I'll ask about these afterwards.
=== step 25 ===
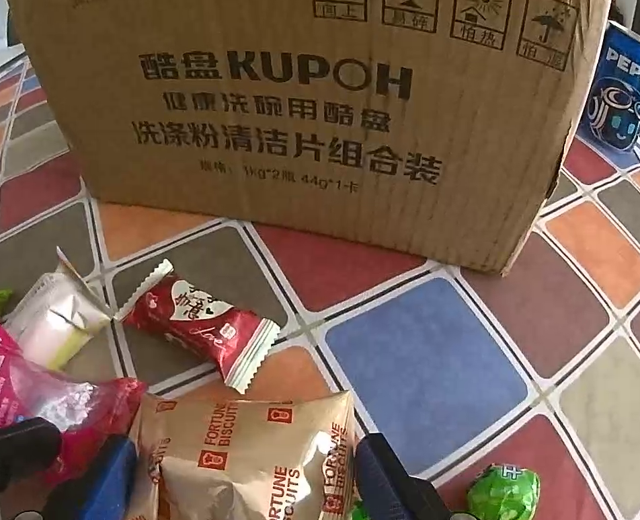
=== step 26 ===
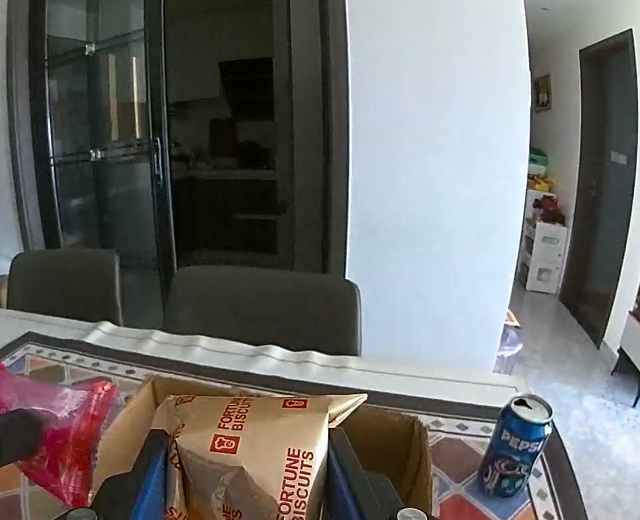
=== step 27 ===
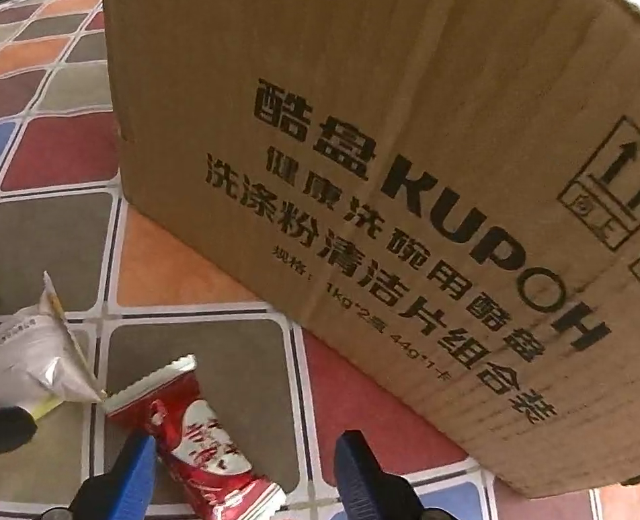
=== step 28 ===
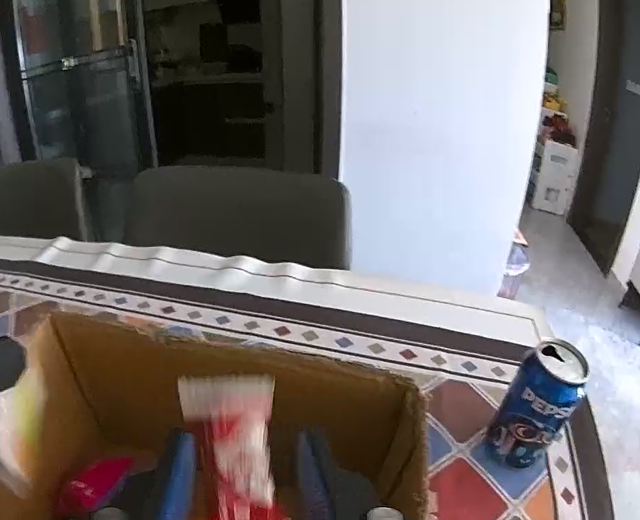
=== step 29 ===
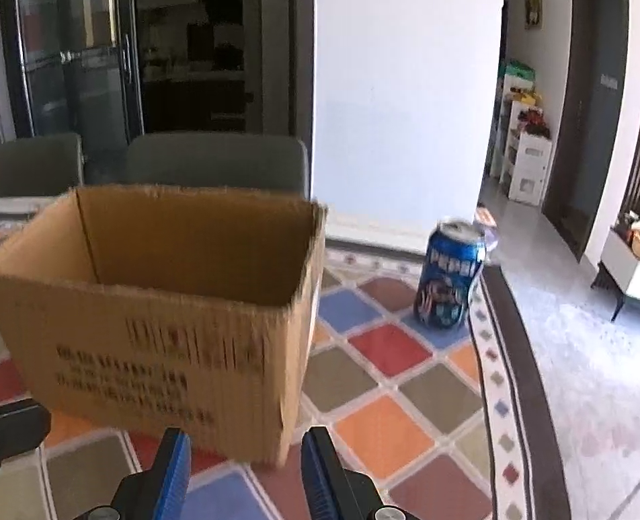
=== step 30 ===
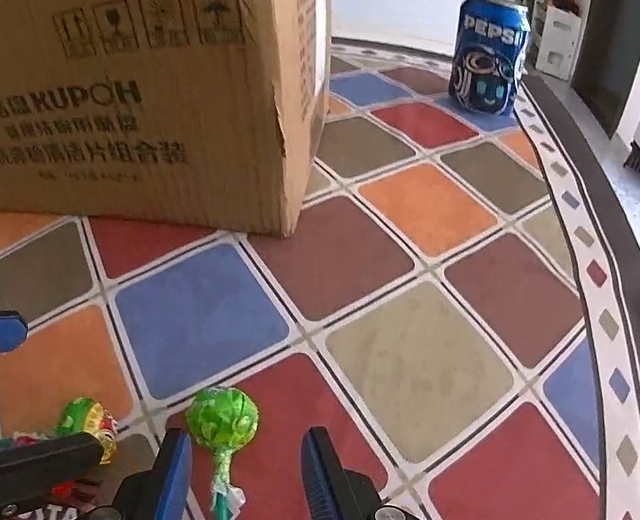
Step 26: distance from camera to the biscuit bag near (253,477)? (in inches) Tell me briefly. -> Close to 3.5 in.
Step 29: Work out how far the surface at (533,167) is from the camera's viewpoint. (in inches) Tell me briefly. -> Around 123.1 in.
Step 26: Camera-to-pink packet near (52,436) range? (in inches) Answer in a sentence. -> The depth is 5.1 in.
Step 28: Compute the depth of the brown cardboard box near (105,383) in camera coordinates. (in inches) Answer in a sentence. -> The depth is 9.7 in.
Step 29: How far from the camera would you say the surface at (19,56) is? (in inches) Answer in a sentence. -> Its depth is about 55.7 in.
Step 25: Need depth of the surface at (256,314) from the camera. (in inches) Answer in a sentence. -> I'd say 6.2 in.
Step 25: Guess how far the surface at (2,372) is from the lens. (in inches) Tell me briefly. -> Estimated at 4.2 in.
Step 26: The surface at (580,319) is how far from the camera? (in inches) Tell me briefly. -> About 108.2 in.
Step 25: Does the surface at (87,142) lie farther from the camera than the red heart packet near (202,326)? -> Yes
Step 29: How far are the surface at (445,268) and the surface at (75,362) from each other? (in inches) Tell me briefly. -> 13.3 in
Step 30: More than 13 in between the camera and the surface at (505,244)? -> No
